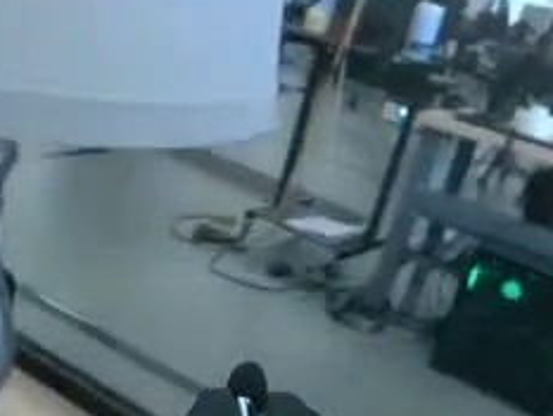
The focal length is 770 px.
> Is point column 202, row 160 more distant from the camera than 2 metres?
Yep
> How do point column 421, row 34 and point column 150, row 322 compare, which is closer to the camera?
Point column 150, row 322
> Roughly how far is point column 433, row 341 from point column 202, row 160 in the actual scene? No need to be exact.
2.0 metres
